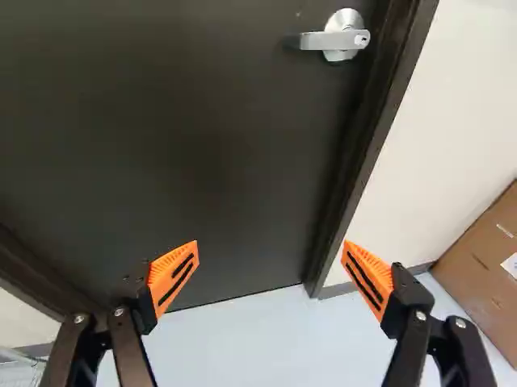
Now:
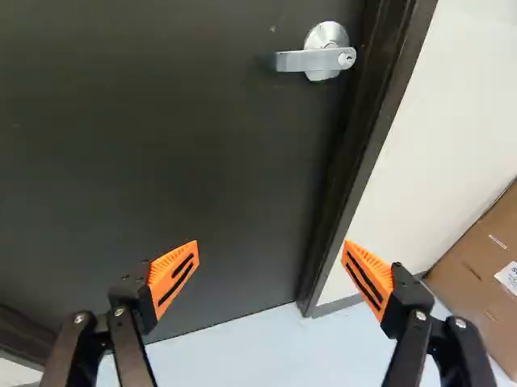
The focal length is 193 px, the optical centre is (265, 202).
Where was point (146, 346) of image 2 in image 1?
[164, 314]
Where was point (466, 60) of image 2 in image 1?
[471, 44]
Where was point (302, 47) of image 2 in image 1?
[323, 29]
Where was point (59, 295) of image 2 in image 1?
[93, 255]
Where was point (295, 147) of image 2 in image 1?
[311, 124]
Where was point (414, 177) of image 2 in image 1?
[423, 158]
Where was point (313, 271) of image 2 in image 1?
[322, 250]
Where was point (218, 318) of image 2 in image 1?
[230, 293]
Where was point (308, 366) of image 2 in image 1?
[314, 341]
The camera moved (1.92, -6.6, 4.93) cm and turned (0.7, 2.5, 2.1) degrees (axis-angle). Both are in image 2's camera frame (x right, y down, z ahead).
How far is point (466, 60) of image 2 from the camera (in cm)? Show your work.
Match in image 1: (471, 44)
Lens distortion: too large to triangulate
Estimated depth ≈ 32.4 cm
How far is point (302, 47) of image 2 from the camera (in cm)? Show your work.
Match in image 1: (323, 29)
Lens distortion: small
Without the rotation = (323, 29) rotated by (-0.7, -2.5, -2.1) degrees = (307, 33)
Disparity in y = 33 − 47 = -14 px
Pixels from centre = 33 − 202 = -169 px
Depth = (focal length × move down − pixels from centre × move ahead) / disparity = (193 × (-6.6) − (-169) × 4.93) / (-14) = (-1273.8 − (-833.17)) / (-14) = -440.63 / (-14) = 31.5 cm
